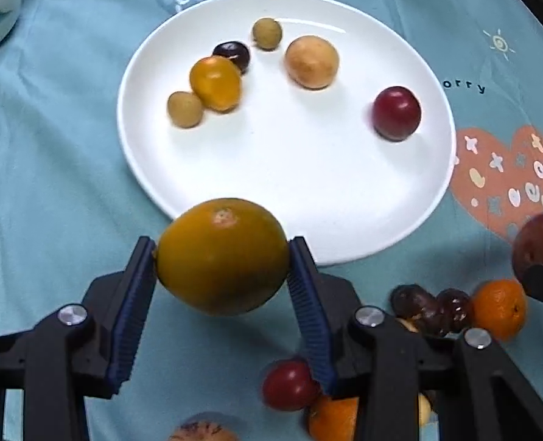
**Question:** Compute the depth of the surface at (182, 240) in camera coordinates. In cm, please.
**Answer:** 10.6

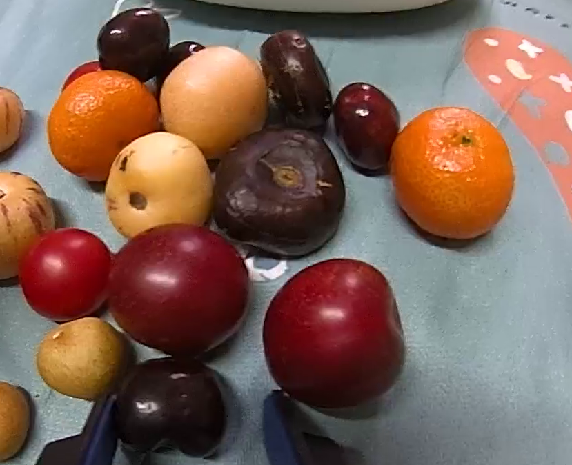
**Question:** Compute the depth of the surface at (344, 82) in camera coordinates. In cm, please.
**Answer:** 18.9

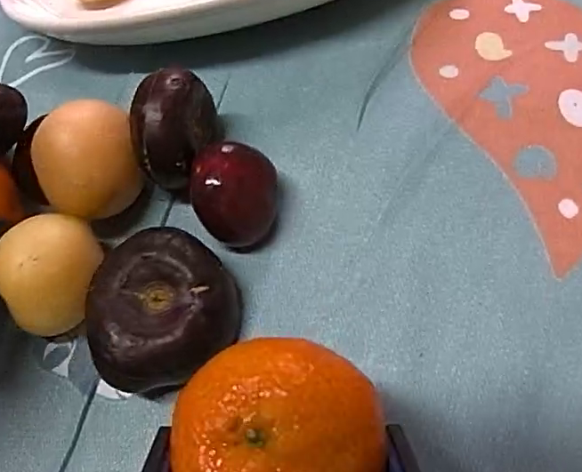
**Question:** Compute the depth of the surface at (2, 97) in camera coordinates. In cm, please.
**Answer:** 17.4

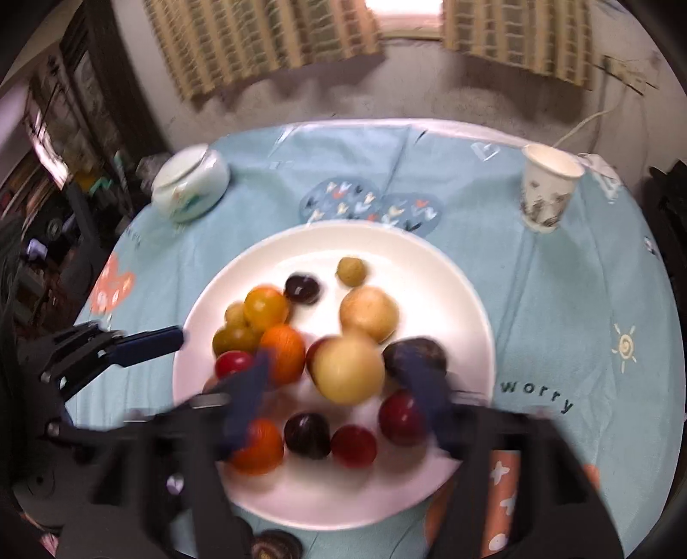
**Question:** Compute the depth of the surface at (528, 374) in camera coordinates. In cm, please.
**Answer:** 16.1

